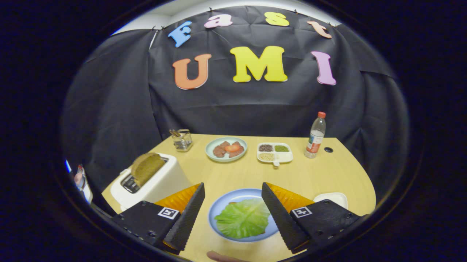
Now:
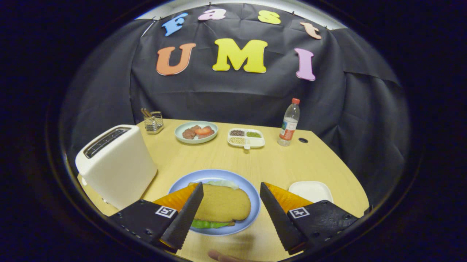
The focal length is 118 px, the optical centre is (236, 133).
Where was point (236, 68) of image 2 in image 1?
[257, 78]
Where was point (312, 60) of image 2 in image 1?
[330, 62]
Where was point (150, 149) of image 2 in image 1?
[182, 167]
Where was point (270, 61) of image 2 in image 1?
[290, 68]
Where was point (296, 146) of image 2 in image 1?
[322, 157]
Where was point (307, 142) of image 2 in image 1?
[332, 151]
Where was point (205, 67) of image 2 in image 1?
[225, 78]
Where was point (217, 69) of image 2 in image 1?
[238, 80]
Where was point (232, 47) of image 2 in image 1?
[249, 56]
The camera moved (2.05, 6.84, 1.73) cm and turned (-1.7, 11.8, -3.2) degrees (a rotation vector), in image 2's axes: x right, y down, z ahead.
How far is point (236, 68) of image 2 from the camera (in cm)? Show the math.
Match in image 1: (257, 78)
Lens distortion: too large to triangulate
Depth ≈ 65.0 cm
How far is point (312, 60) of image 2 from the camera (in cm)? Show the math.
Match in image 1: (330, 62)
Lens distortion: too large to triangulate
Depth ≈ 56.3 cm
